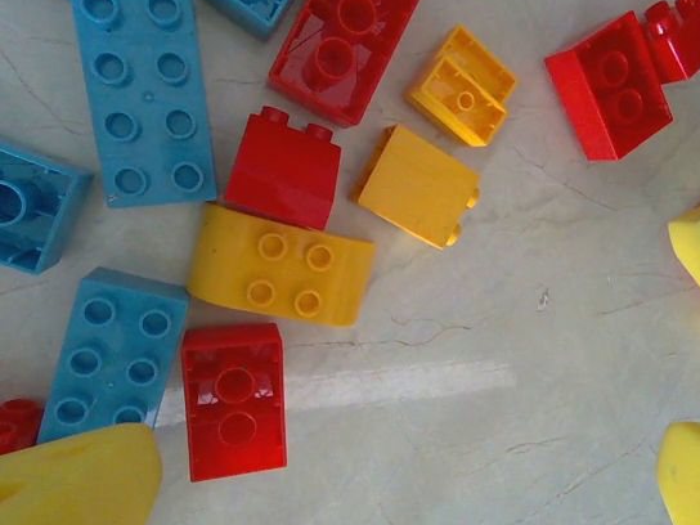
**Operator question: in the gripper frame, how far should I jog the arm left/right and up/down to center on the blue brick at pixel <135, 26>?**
Left: 0.08 m, then up: 0.07 m

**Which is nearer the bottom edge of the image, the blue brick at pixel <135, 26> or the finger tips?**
The finger tips

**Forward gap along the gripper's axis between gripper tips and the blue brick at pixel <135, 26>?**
0.09 m

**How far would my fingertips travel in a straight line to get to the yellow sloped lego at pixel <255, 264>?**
0.09 m

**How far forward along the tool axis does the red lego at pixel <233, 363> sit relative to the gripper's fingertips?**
0.07 m

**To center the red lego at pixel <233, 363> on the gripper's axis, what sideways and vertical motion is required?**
Left: 0.06 m, then down: 0.03 m

